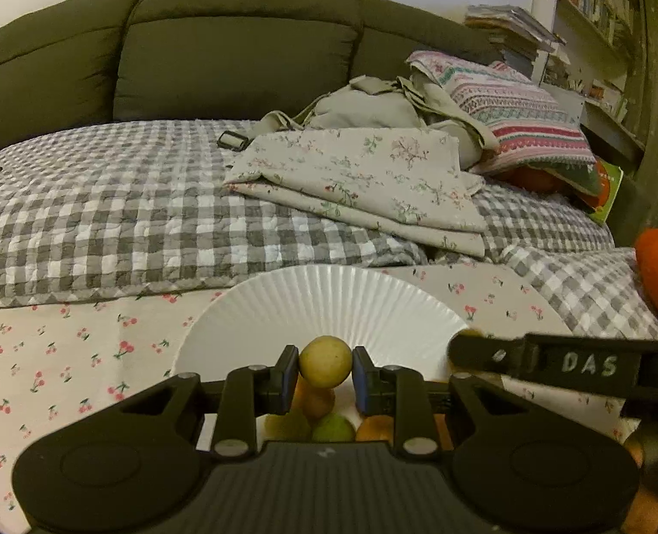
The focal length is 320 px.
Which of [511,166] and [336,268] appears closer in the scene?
[336,268]

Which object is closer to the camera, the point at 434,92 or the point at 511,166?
the point at 511,166

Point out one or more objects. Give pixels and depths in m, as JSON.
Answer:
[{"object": "dark sofa", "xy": [226, 66], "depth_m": 0.595}, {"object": "yellow fruit", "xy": [325, 361], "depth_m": 0.139}, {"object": "white plate", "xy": [330, 307], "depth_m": 0.248}, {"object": "cherry-print cloth", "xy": [80, 346], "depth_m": 0.197}, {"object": "checked quilt", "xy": [114, 204], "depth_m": 0.267}]

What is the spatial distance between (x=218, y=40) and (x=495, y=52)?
86.8cm

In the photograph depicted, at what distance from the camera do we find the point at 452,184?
0.408m

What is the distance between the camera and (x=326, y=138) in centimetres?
45.8

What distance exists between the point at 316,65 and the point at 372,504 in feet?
2.578

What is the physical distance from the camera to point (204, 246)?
0.275 meters

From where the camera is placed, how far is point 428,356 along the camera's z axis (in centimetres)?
22.6

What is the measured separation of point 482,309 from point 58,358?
1.269ft

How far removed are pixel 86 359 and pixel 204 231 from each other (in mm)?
156

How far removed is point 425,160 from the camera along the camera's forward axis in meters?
0.439

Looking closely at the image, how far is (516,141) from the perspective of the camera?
1.446 ft

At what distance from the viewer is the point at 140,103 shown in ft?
1.894

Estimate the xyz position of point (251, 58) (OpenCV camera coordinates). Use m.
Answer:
(-0.174, -0.476, 0.602)

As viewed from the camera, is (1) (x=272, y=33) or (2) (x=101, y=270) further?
(1) (x=272, y=33)

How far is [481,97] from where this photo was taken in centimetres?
47.2

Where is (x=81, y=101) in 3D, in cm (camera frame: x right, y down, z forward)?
(-58.8, -40.3, 51.6)
